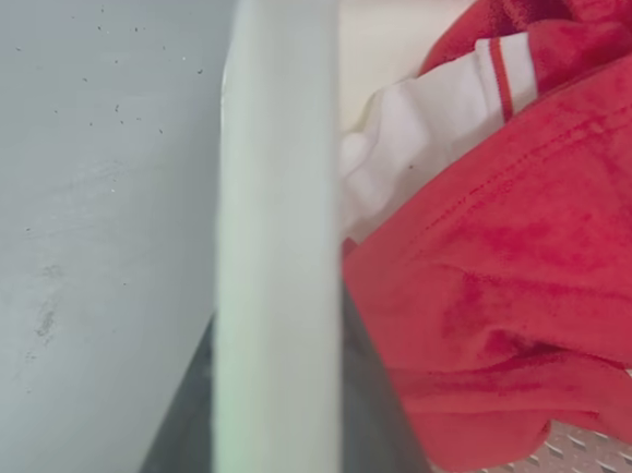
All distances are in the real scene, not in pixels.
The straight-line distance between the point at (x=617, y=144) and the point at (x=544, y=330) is 3 in.
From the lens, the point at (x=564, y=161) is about 6 in away.
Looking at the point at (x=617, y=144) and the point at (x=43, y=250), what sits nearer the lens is the point at (x=617, y=144).
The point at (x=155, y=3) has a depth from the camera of 16 in.
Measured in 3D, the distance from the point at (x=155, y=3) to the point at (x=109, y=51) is 2 in.
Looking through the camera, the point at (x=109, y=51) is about 16 in away.
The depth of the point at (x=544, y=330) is 7 in.
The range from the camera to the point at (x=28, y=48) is 15 in.
